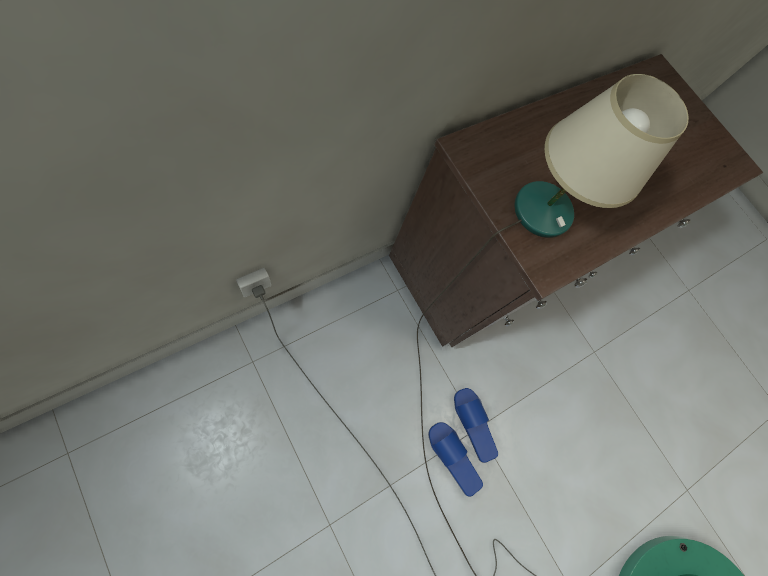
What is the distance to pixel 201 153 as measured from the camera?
2.137ft

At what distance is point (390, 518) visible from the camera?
132.7 cm

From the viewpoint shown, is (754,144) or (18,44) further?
(754,144)

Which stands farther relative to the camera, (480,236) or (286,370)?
(286,370)

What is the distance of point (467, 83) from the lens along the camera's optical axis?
857mm

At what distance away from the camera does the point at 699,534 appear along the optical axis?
1.472m

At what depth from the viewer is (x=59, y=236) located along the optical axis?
65.5 cm

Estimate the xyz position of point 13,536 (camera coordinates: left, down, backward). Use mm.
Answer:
(1032, 692, -1158)

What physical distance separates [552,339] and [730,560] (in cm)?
91.8

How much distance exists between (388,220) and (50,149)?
916 millimetres

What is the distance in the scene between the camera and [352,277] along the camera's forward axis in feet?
5.165

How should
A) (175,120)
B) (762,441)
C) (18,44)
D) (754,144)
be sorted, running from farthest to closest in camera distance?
(754,144), (762,441), (175,120), (18,44)

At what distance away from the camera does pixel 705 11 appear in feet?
3.733

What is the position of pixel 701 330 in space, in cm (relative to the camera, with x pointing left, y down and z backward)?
(-134.0, 17.9, -175.3)

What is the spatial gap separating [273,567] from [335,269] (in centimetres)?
93.8

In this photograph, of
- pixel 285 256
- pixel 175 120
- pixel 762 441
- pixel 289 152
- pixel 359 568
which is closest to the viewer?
pixel 175 120

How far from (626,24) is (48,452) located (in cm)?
193.7

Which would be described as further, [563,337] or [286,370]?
[563,337]

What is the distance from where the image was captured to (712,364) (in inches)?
67.25

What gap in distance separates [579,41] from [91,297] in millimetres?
1193

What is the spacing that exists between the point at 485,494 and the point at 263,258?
3.475 feet

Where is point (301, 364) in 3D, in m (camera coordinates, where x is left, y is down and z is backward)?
(0.286, 0.265, -1.439)

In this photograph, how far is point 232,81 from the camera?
1.845 ft
